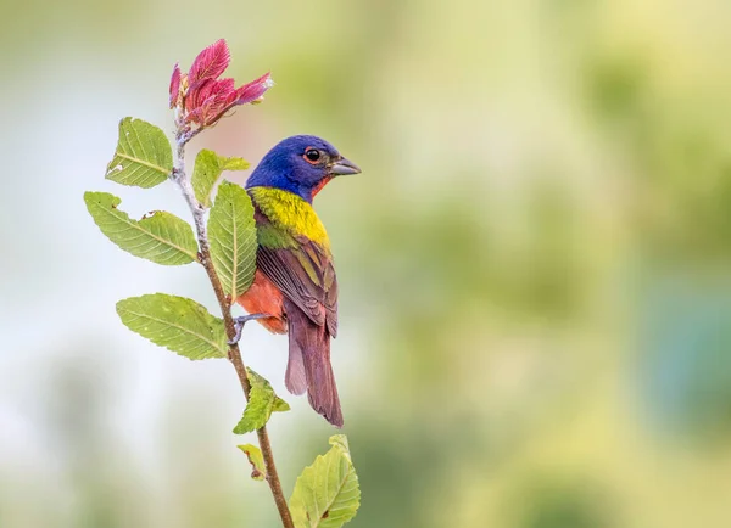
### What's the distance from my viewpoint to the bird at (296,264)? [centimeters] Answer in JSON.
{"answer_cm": 63.4}

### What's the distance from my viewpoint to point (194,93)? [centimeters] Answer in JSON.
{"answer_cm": 49.0}

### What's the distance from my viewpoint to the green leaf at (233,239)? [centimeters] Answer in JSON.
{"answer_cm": 50.1}

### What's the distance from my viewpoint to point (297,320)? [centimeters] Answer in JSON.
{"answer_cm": 63.9}

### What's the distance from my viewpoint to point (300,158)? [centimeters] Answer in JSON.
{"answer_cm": 78.5}

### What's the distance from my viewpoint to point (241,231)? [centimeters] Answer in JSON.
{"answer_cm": 50.1}

